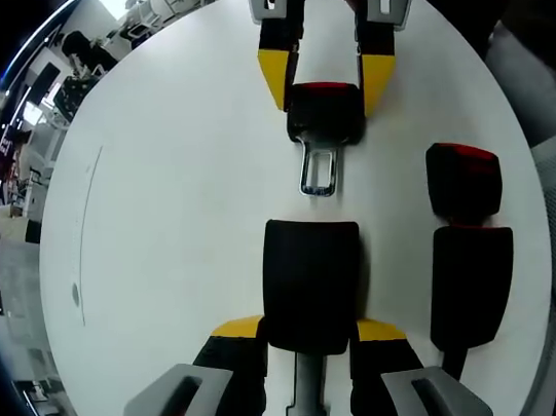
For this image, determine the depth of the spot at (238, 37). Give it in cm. 23.2cm.
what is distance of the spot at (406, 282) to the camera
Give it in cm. 11.4cm.
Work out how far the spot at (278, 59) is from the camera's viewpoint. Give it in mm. 118mm.
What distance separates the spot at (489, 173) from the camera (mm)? 84mm.
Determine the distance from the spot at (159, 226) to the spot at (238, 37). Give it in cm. 26.2cm.
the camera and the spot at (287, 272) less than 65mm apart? No.
